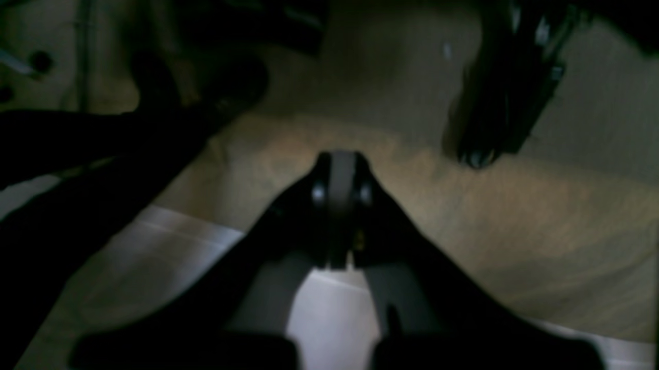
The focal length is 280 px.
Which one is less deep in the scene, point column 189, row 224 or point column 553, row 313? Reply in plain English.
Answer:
Point column 553, row 313 is closer to the camera.
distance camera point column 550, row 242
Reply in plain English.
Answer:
Roughly 0.681 m from the viewpoint.
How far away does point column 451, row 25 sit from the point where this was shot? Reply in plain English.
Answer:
It's 0.519 m away.
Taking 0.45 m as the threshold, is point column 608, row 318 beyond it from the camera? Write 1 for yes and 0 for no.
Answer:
1
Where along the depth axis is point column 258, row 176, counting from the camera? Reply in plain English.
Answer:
Roughly 0.854 m.
